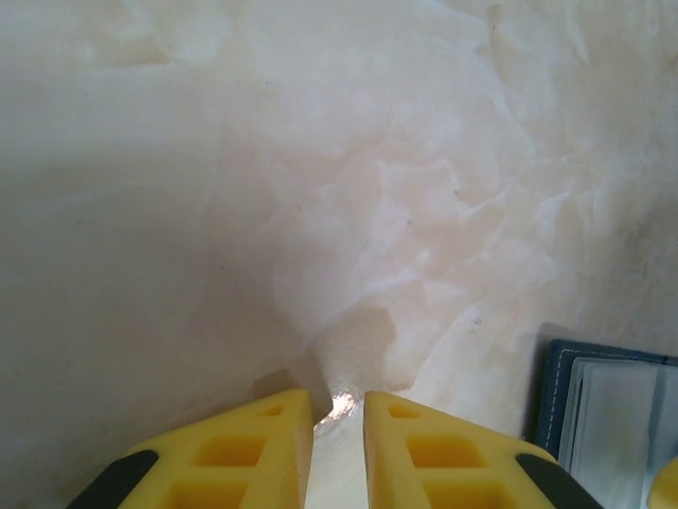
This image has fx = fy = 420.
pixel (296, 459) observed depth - 7.3 cm
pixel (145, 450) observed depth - 6.4 cm
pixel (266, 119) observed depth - 8.6 cm
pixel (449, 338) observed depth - 12.0 cm
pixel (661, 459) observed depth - 18.8 cm
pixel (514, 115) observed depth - 13.1 cm
